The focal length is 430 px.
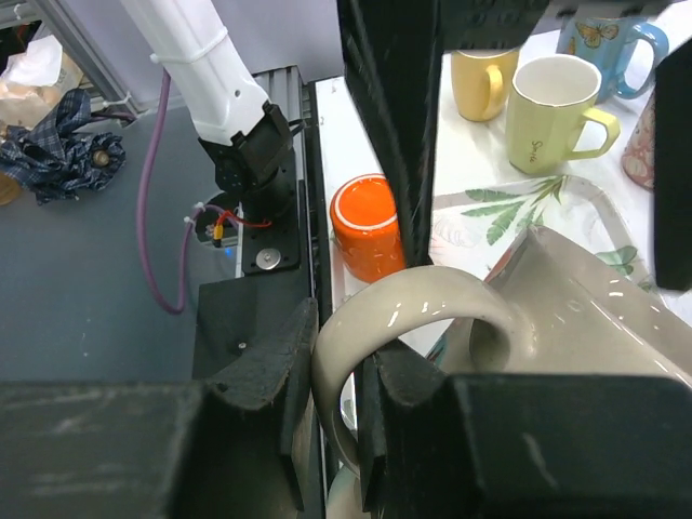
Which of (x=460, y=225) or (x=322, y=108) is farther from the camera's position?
(x=322, y=108)

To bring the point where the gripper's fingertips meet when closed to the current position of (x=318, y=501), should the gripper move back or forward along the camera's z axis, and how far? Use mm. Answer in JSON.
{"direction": "forward", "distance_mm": 212}

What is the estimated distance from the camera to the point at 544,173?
0.50m

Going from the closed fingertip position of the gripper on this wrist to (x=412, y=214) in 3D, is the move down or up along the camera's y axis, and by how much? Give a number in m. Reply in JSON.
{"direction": "up", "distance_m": 0.031}

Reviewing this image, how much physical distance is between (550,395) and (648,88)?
0.67 m

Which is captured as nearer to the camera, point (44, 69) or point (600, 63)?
point (600, 63)

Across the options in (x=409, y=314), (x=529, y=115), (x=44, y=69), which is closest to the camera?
(x=409, y=314)

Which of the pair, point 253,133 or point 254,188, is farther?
point 254,188

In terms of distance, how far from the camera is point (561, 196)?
0.47 meters

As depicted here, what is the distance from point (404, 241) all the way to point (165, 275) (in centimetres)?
46.7

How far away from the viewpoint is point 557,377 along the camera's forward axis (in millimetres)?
34

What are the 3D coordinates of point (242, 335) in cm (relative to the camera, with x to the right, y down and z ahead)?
(-10.9, 8.4, 46.0)

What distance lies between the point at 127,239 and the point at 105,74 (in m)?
0.30

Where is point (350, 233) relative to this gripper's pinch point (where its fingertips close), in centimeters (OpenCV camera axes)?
(1.0, -4.3, 25.6)

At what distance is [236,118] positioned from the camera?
40.2 cm

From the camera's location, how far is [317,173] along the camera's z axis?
568 millimetres

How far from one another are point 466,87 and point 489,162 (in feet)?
0.31

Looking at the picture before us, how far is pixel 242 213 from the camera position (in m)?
0.55

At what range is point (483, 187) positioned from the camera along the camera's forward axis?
49.2 cm

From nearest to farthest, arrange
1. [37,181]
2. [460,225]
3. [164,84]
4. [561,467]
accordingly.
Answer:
1. [561,467]
2. [164,84]
3. [460,225]
4. [37,181]

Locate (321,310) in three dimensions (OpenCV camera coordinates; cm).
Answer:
(-2.4, 5.7, 46.0)

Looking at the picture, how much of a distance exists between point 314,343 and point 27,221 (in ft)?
2.30

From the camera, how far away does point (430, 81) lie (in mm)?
99

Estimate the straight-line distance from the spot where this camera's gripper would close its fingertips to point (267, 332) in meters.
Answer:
0.32

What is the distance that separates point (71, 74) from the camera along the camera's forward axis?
0.73 meters

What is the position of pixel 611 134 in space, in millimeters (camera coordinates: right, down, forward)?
(260, -120, 409)

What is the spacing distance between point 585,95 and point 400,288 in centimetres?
42.6
